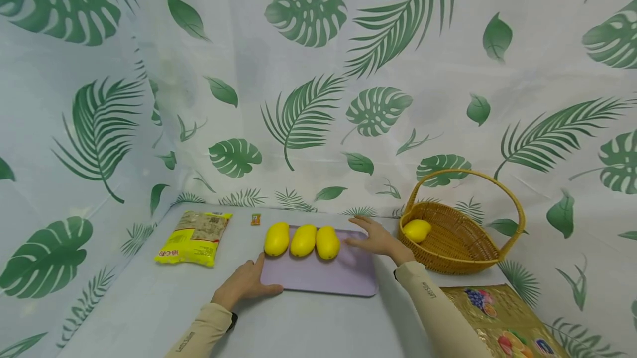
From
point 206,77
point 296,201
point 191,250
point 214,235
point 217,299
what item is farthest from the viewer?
point 296,201

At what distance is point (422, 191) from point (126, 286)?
85.2 centimetres

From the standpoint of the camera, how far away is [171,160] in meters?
0.627

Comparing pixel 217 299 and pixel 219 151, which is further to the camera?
pixel 219 151

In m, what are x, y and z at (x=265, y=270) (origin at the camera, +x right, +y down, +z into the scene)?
(-0.111, 0.262, 0.620)

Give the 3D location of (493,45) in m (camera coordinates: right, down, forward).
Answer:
(0.348, -0.279, 0.452)

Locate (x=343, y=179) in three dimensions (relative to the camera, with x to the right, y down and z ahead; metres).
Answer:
(0.104, 0.001, 0.709)

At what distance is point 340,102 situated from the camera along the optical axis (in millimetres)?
549

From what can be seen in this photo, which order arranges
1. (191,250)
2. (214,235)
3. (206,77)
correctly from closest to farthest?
(206,77) < (191,250) < (214,235)

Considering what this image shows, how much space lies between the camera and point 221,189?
2.472 feet

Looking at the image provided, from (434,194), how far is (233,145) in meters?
0.645

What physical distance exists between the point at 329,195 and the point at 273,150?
0.796 ft

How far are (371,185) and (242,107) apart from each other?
43.6 centimetres

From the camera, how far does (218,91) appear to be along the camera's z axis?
1.800 ft

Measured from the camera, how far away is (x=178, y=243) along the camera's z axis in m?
0.619

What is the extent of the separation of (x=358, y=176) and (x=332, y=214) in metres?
0.194

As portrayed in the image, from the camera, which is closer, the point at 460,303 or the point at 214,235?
the point at 460,303

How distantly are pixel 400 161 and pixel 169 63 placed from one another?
61.6cm

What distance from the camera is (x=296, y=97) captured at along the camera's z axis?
549 mm

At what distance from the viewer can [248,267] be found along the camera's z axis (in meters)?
0.560

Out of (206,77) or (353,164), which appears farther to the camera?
(353,164)

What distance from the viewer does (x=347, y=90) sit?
1.730ft

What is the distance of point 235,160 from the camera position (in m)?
0.694
